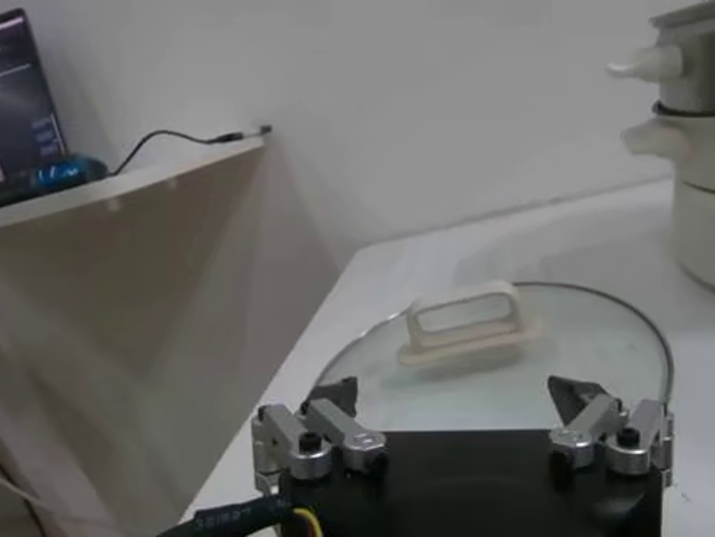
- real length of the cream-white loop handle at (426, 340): 9 cm.
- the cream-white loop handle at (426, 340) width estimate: 4 cm.
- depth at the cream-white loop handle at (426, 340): 38 cm.
